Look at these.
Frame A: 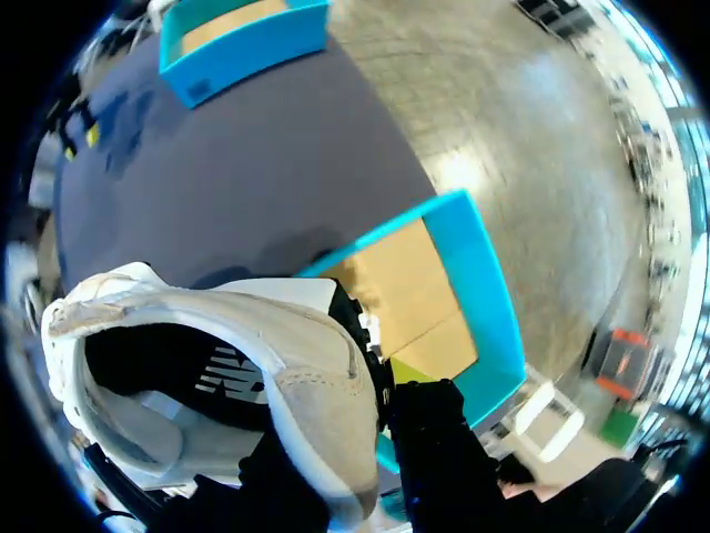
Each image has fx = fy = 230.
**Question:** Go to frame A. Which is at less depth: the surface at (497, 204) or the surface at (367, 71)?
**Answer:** the surface at (367, 71)

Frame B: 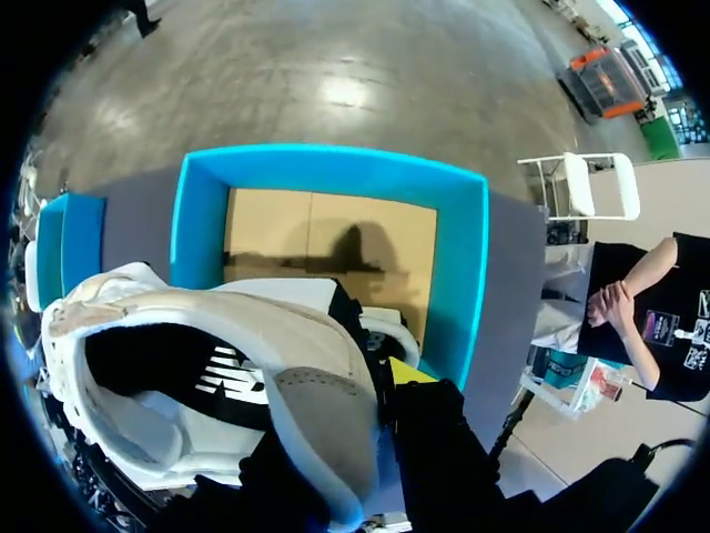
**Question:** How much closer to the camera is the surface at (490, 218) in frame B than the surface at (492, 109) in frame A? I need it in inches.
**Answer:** 34.5 inches

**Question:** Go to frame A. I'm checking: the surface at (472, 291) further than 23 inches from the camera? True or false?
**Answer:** false

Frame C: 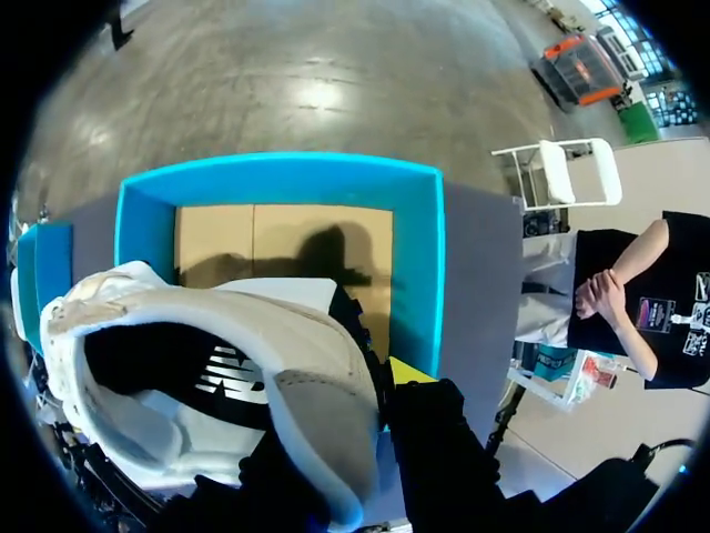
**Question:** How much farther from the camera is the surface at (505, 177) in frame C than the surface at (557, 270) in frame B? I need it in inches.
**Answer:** 29.5 inches

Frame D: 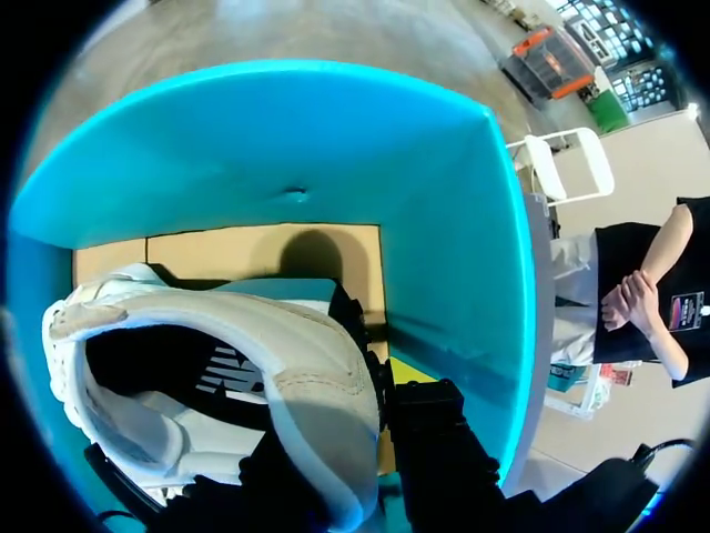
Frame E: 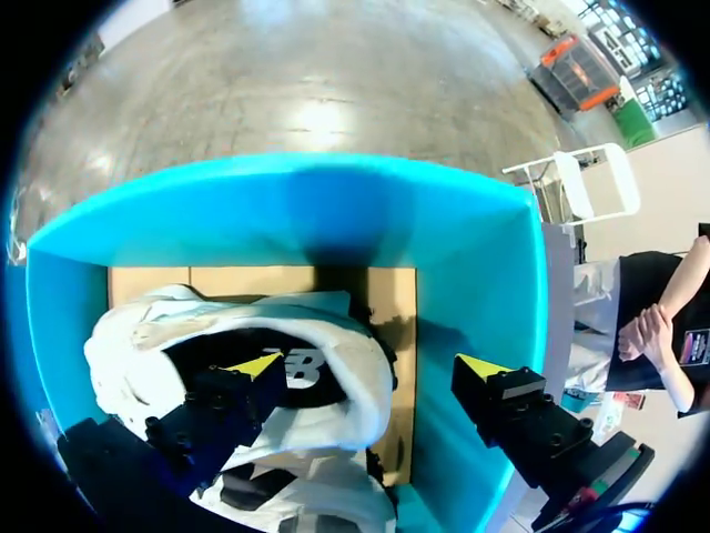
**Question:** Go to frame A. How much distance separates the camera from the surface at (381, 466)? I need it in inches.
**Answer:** 17.9 inches

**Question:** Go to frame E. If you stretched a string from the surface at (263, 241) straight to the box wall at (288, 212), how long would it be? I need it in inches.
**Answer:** 1.7 inches

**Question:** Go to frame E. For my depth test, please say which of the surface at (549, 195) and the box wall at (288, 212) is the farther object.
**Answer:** the surface at (549, 195)

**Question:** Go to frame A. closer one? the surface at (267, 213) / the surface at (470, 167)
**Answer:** the surface at (267, 213)

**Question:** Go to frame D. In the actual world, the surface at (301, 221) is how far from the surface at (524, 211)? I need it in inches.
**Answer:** 6.0 inches

